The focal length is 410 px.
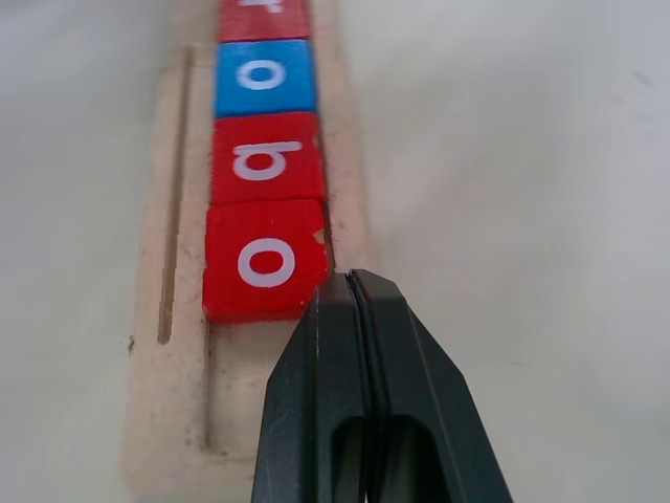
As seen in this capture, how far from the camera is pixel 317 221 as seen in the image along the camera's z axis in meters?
0.113

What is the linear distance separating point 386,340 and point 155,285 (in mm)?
73

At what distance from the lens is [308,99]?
132 millimetres

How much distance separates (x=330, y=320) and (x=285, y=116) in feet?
0.266

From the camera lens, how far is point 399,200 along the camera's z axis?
0.446 ft

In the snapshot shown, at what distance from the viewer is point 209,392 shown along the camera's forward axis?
102 mm

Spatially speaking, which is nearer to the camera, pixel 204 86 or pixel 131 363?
pixel 131 363

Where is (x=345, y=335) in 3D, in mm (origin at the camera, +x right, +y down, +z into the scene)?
(3, 14, 68)

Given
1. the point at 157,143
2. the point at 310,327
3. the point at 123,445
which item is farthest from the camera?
the point at 157,143

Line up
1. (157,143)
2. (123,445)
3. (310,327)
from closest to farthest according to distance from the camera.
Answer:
(310,327) → (123,445) → (157,143)

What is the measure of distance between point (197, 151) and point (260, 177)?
28 mm

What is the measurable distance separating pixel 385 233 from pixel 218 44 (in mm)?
91

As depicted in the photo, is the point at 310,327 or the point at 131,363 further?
the point at 131,363

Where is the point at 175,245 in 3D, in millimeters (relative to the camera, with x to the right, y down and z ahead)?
(-44, -2, 118)

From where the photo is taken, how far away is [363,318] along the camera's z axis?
0.234 feet

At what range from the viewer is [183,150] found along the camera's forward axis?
13.3cm

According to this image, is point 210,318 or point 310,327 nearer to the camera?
point 310,327

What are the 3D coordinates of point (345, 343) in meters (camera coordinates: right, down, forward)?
(0.003, 0.015, 0.066)

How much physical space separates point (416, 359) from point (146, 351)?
7.3cm

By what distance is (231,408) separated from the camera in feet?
0.331

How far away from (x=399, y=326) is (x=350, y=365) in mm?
12

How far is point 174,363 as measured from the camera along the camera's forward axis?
10.3 centimetres

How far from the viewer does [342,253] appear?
117mm
